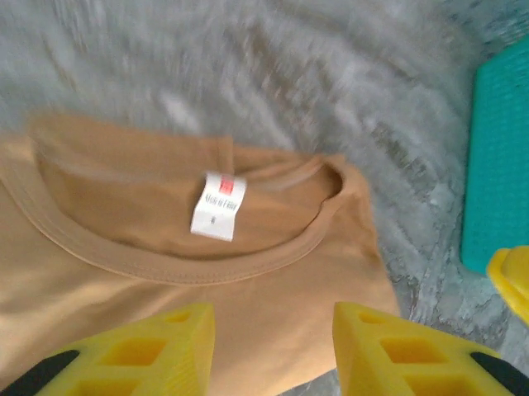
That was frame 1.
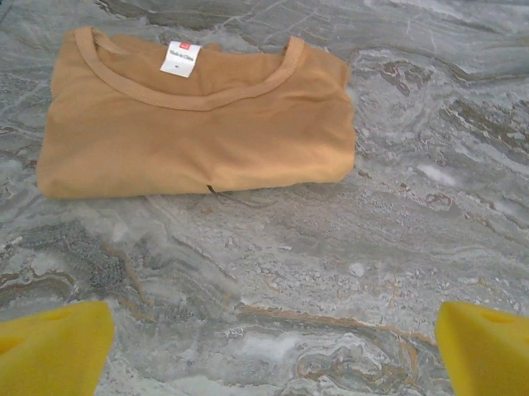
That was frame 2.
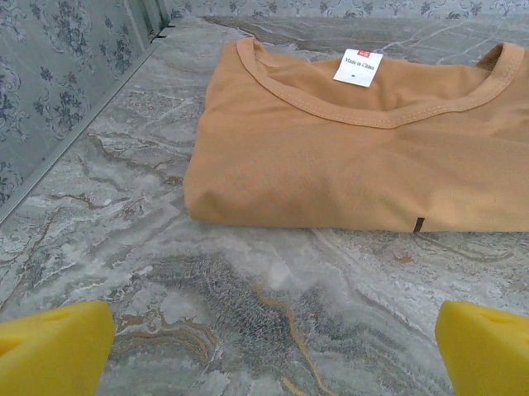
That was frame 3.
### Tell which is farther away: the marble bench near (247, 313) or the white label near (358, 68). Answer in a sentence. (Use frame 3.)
Comparing the white label near (358, 68) and the marble bench near (247, 313), the more distant object is the white label.

